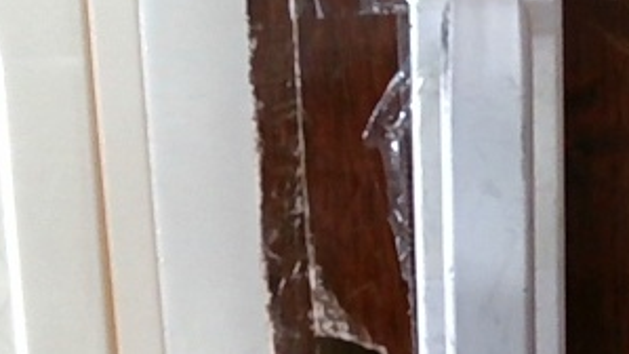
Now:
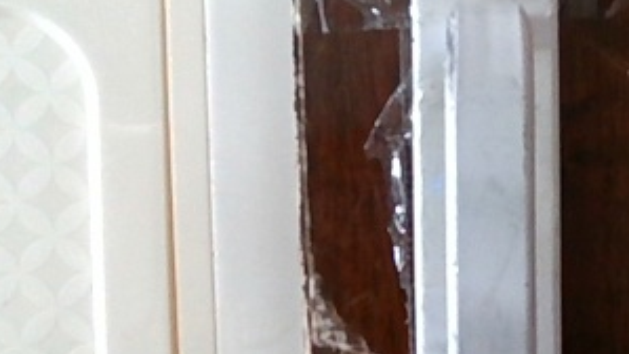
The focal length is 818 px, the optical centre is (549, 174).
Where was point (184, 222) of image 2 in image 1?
[119, 221]
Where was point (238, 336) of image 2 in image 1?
out of view
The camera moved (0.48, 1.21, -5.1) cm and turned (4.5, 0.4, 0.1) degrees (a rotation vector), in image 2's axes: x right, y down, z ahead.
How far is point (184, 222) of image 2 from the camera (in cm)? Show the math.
Match in image 1: (119, 221)
Lens distortion: small
Corrected for the turn = (119, 221) rotated by (-4.5, -0.4, -0.1) degrees = (108, 287)
Shift in x = 108 - 184 = -76 px
Pixels from centre = 108 - 549 = -441 px
Depth = (focal length × move right - pixels from centre × move ahead) / shift = (818 × 0.48 - (-441) × (-5.1)) / (-76) = (392.64 - 2249.1) / (-76) = -1856.46 / (-76) = 24.4 cm
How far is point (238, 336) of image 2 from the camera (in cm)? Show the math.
Match in image 1: out of view, so can't triangulate
Estimated depth ≈ 24.5 cm
